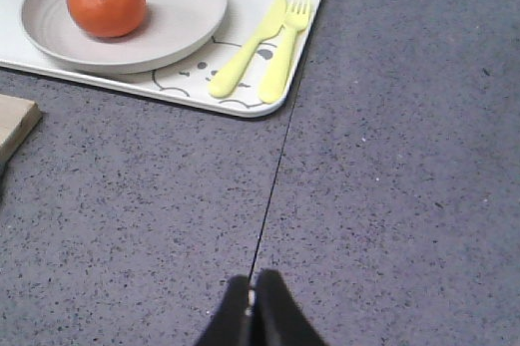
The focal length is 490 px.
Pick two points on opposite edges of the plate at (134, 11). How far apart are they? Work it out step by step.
Physical size ≈ 19.4 cm
Edge pixels: (21, 11), (225, 11)
Size in pixels = 225 - 21 = 204 px
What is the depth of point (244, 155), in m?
0.40
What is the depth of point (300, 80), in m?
0.46
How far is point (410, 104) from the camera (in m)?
0.44
